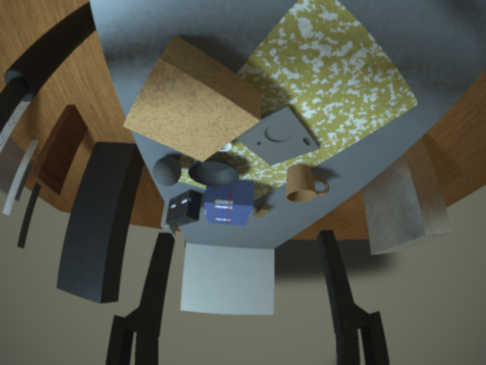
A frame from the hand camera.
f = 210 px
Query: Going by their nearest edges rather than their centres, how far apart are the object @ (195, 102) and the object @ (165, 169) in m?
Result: About 0.10m.
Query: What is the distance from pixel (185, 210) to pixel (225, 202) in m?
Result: About 0.15m.
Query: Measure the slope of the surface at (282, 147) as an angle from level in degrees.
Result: About 0 degrees.
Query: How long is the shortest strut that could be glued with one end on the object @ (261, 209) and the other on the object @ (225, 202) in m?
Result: About 0.04m.
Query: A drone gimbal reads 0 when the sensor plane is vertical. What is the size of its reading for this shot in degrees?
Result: About 27 degrees.
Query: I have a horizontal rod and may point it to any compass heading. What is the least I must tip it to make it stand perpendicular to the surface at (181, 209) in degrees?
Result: About 0 degrees.
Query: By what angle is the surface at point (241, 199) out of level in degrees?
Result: About 90 degrees.
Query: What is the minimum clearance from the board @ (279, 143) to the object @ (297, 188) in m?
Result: About 0.04m.
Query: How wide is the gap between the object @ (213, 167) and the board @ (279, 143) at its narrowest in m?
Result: About 0.05m.
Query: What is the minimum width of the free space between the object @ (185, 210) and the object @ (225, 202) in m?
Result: About 0.02m.
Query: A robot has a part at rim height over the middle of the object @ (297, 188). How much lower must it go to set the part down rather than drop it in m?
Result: About 0.06m.
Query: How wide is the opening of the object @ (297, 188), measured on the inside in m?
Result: About 0.07m.
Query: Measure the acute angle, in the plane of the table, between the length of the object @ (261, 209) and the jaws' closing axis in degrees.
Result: About 74 degrees.
